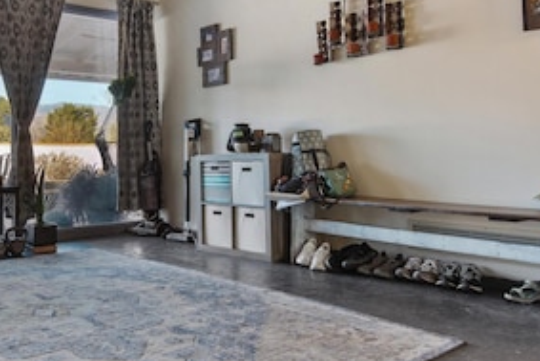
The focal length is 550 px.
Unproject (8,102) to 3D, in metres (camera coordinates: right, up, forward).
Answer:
(-2.69, 0.80, 5.23)

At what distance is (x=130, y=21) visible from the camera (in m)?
6.15

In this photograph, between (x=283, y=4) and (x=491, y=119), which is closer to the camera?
(x=491, y=119)

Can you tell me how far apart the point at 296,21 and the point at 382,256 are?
226 cm

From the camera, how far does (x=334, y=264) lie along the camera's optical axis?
446cm

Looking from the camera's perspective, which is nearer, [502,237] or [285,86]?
[502,237]

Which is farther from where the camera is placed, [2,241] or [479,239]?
[2,241]

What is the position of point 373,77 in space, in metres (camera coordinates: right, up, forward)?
(0.80, 0.85, 4.72)

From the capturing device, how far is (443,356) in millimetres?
2691

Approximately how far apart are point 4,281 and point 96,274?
0.67 metres

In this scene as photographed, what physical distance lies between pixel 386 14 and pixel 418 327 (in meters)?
2.54

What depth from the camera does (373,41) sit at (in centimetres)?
469

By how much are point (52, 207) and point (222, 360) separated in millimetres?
4010

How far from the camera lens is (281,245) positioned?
484cm

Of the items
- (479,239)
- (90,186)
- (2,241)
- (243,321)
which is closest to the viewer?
(243,321)

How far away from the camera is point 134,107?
622 cm

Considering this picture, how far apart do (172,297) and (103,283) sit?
1.97ft

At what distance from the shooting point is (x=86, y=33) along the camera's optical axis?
6.04m

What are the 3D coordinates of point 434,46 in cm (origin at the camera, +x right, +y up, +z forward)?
(117, 100, 437)

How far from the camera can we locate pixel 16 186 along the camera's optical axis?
16.6 ft

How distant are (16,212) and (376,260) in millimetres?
3344

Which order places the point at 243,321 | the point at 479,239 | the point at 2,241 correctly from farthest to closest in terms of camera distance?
the point at 2,241
the point at 479,239
the point at 243,321

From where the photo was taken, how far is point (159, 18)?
656cm
